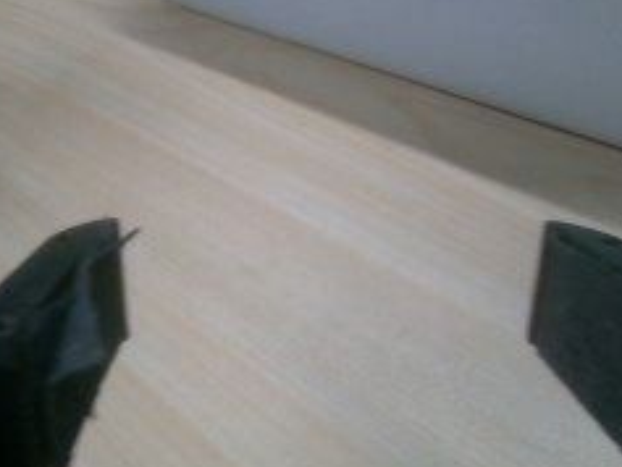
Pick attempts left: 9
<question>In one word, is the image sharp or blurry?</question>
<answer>Blurry</answer>
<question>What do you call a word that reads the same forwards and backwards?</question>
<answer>A palindrome</answer>
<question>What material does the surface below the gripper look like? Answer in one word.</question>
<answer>Wood</answer>
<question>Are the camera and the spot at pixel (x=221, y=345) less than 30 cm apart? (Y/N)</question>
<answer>Y.</answer>
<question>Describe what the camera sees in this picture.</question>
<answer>Two dark gripper fingers come in from the left and right edges, with nothing held between them. Below them is a pale surface with a visible grain, and a plain light grey upright surface runs along the top, with a band of shadow at its base.</answer>
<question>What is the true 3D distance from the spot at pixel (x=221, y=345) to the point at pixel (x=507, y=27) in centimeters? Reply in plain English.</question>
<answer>Roughly 14.3 cm in a straight line.</answer>
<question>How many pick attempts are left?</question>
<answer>There are 9 pick attempts left.</answer>
